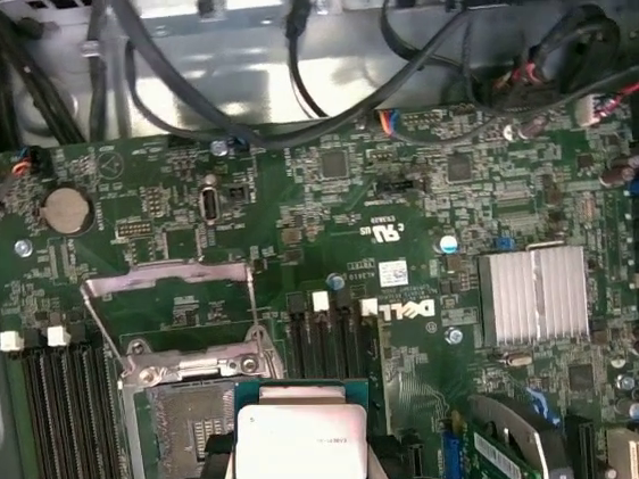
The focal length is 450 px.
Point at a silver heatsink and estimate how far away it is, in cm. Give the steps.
Pixel: (533, 289)
Edge pixels: (482, 300), (585, 291)
Span in pixels = √((585 - 482)² + (300 - 291)²) = 103 px
Real span ≈ 4.6 cm
Depth = focal length · real span / span in pixels = 450 · 4.6 / 103 = 20.1 cm
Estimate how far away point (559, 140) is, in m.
0.212
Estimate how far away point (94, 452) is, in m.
0.213
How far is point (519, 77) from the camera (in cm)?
19.9
